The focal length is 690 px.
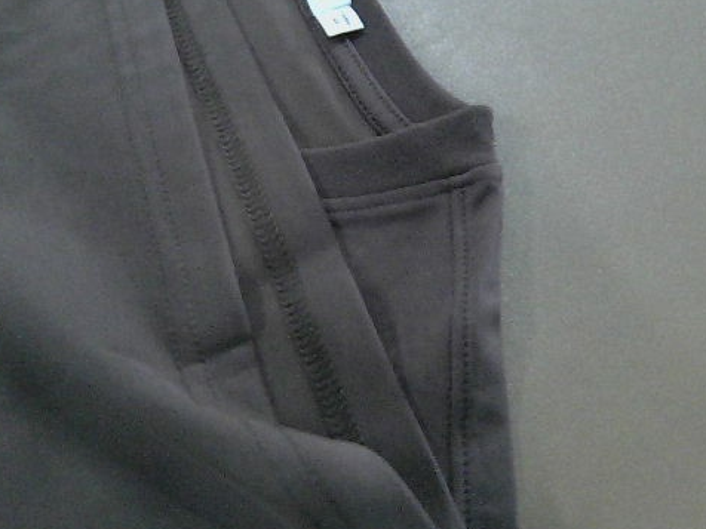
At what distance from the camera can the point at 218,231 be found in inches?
7.73

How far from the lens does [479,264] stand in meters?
0.185

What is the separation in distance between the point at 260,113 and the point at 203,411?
0.295 feet

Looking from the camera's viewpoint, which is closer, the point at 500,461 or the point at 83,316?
the point at 500,461

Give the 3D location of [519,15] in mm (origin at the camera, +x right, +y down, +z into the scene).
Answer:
(52, -78, 211)

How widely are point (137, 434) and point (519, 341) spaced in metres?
0.102

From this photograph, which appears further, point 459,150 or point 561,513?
point 459,150

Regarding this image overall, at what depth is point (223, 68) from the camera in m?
0.214

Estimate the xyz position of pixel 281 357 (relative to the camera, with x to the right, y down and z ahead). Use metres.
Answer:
(-0.019, 0.025, 0.183)

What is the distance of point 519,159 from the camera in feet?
0.640

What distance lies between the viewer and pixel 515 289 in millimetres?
183

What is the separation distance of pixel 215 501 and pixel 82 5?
16.6 cm

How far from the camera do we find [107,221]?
201mm

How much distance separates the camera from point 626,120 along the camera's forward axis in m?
0.195

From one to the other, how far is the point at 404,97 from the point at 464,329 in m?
0.073

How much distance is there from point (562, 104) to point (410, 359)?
3.46 inches

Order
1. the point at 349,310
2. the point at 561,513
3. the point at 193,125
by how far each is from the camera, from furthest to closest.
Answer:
1. the point at 193,125
2. the point at 349,310
3. the point at 561,513

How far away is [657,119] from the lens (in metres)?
0.194

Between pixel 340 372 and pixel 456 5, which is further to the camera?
pixel 456 5

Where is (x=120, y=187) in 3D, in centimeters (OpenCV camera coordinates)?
(-6.9, -2.3, 20.4)

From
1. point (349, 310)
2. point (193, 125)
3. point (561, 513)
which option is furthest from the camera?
point (193, 125)

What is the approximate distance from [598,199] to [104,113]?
15.0cm

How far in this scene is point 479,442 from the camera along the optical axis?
0.171 metres
